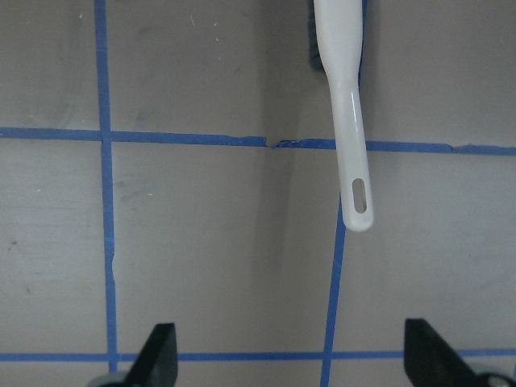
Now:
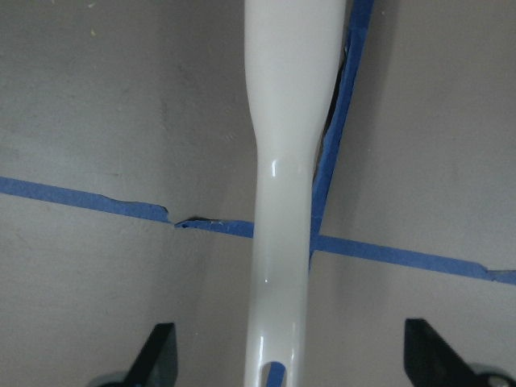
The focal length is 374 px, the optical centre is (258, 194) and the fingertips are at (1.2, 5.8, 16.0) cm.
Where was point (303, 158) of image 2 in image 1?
[353, 80]
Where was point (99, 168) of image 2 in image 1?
[224, 119]
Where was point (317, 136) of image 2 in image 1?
[357, 69]
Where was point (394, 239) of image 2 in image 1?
[398, 136]
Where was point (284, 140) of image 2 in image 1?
[343, 73]
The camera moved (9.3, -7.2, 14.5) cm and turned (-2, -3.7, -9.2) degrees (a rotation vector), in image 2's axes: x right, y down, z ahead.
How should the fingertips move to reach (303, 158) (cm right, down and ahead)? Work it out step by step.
In image 1: (353, 80)
Lens distortion: small
Without the rotation = (353, 80) rotated by (2, 3.7, 9.2) degrees = (399, 82)
Parallax in x = 399 - 303 = 96 px
Pixels from centre = 399 - 258 = 141 px
Depth = (focal length · move right - pixels from centre · move ahead) / parallax = (374 · 9.3 - 141 · 14.5) / 96 = (3478.2 - 2044.5) / 96 = 1433.7 / 96 = 14.9 cm
Right of the camera = (x - centre x) · depth / focal length = (303 - 258) · 14.9 / 374 = 1.8 cm
Down from the camera = (y - centre y) · depth / focal length = (158 - 194) · 14.9 / 374 = -1.4 cm
From the fingertips = (right, down, depth) - fingertips = (1.8, -1.4, 14.9) - (1.2, 5.8, 16.0) = (0.6, -7.2, -1.1) cm
Between the fingers? no
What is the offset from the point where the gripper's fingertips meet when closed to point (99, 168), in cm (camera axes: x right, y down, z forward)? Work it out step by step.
In image 1: (224, 119)
Lens distortion: small
Without the rotation = (224, 119) rotated by (2, 3.7, 9.2) degrees = (261, 103)
Parallax in x = 261 - 99 = 162 px
Pixels from centre = 261 - 258 = 3 px
Depth = (focal length · move right - pixels from centre · move ahead) / parallax = (374 · 9.3 - 3 · 14.5) / 162 = (3478.2 - 43.5) / 162 = 3434.7 / 162 = 21.2 cm
Right of the camera = (x - centre x) · depth / focal length = (99 - 258) · 21.2 / 374 = -9.0 cm
Down from the camera = (y - centre y) · depth / focal length = (168 - 194) · 21.2 / 374 = -1.5 cm
From the fingertips = (right, down, depth) - fingertips = (-9.0, -1.5, 21.2) - (1.2, 5.8, 16.0) = (-10.2, -7.3, 5.2) cm
Between the fingers? no
